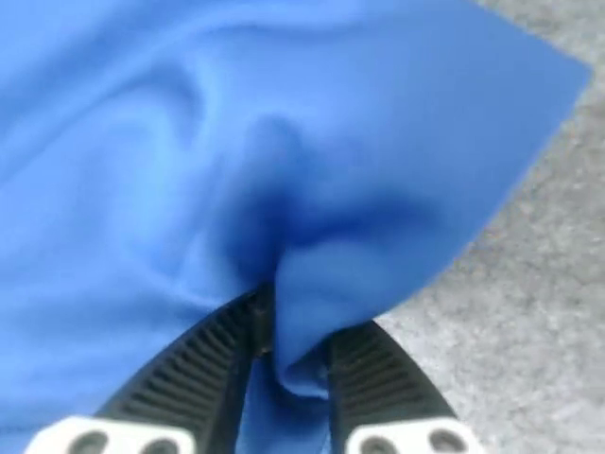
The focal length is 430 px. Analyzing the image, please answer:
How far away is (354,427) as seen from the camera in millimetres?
80

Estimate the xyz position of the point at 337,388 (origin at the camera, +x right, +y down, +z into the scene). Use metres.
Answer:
(0.005, 0.034, 0.091)

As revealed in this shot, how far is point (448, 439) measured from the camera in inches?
2.97

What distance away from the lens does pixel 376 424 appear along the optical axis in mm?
81

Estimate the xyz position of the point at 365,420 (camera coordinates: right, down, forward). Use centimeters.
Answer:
(1.0, 3.7, 8.2)

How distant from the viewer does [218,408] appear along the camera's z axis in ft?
0.278

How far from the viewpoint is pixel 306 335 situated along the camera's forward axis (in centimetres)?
12.0

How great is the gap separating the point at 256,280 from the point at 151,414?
0.061 metres

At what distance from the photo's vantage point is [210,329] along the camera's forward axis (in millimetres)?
107

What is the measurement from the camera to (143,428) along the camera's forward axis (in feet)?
0.240

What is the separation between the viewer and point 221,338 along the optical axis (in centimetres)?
10.5

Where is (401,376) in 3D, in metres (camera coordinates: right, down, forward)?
(0.020, 0.032, 0.093)

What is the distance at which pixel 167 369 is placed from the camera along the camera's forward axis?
9.2cm
